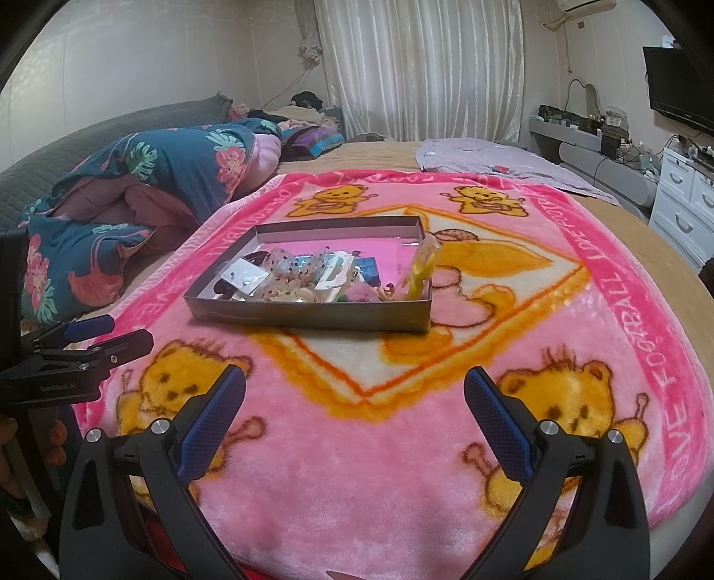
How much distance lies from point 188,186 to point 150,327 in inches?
14.96

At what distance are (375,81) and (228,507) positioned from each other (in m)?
2.997

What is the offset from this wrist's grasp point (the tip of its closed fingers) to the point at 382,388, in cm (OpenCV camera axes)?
(2.3, 4.4, 9.3)

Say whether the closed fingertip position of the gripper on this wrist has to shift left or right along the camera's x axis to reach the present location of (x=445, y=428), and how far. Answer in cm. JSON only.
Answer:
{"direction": "right", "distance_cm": 6.8}

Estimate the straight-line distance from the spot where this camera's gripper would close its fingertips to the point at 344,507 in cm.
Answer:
11.2

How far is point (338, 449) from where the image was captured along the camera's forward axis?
0.587ft

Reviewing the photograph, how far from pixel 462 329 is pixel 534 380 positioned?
9.6 cm

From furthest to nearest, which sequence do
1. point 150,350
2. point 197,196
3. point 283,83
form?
1. point 283,83
2. point 197,196
3. point 150,350

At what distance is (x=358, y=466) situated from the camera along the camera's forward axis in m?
0.167

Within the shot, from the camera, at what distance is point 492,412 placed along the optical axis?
0.273ft

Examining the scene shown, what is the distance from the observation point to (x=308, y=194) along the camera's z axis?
28.32 inches

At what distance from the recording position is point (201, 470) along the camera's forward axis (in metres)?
0.063

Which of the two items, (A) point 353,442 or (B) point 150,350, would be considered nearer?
(B) point 150,350

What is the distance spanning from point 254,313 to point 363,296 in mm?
124

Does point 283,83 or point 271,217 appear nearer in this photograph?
point 271,217

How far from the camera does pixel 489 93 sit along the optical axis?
75.80 inches

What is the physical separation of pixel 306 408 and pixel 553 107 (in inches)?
130.70

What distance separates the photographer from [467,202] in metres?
0.564

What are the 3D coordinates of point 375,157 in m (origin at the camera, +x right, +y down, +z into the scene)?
(0.096, -0.616, 1.130)

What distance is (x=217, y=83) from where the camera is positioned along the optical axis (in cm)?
163.3

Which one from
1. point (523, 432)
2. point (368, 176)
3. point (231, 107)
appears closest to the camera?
point (523, 432)

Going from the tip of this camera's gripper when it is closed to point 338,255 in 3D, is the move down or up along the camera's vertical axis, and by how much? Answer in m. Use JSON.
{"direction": "up", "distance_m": 0.082}

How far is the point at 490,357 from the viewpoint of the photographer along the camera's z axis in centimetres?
23.3

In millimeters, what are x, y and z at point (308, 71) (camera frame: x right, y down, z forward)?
(-474, -2284, 2095)

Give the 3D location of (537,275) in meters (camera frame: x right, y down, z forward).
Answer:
(0.259, -0.026, 0.325)

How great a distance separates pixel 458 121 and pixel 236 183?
2.512m

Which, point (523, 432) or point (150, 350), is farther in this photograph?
point (150, 350)
